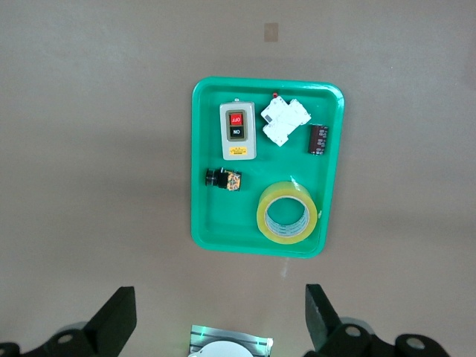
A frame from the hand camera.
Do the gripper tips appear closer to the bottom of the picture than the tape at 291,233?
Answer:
yes
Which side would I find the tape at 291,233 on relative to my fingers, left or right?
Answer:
right
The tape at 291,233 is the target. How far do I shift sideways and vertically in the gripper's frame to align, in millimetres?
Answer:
right 107; down 70
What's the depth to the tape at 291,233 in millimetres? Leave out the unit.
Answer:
547
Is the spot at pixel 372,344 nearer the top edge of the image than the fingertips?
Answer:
no
